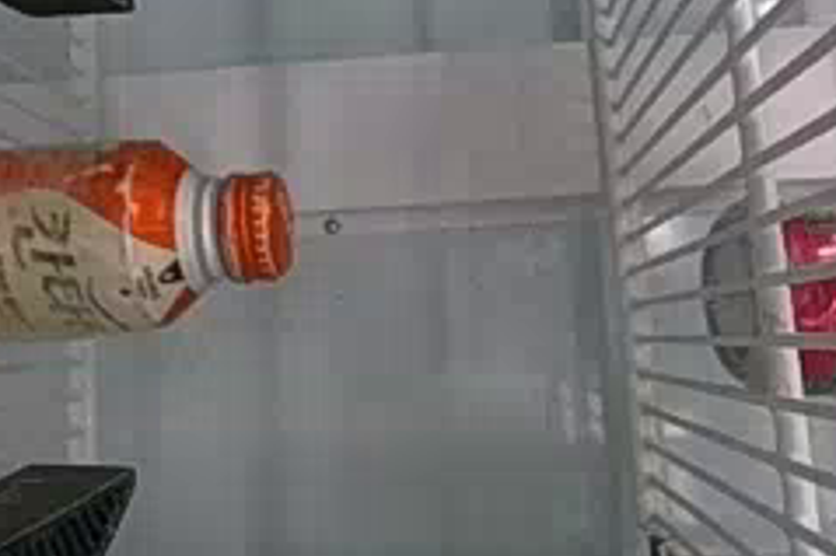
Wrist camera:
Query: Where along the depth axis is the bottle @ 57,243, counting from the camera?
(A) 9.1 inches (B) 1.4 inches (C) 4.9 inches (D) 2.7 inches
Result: (A)
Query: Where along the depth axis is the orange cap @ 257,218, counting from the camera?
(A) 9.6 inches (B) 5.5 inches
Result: (A)
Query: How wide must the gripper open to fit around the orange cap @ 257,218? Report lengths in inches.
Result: 0.9 inches
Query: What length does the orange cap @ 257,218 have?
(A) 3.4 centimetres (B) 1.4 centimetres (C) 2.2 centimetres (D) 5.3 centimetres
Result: (A)
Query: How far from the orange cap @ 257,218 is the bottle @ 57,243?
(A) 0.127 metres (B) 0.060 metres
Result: (B)
